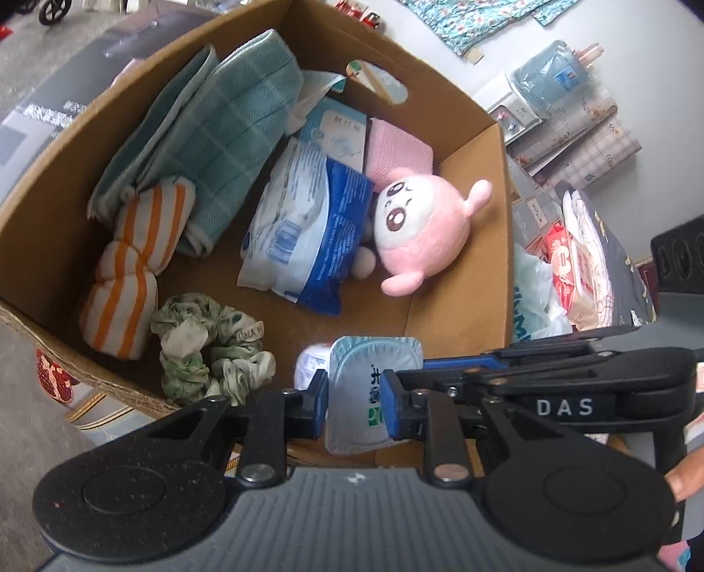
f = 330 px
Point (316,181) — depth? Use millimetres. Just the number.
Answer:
244
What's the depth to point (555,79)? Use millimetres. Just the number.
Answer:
1091
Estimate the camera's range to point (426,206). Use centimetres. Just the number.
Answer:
24.2
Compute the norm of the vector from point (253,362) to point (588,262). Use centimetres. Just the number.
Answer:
61.0
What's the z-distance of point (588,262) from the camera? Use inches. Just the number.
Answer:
20.5
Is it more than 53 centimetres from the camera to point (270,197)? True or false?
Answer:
false
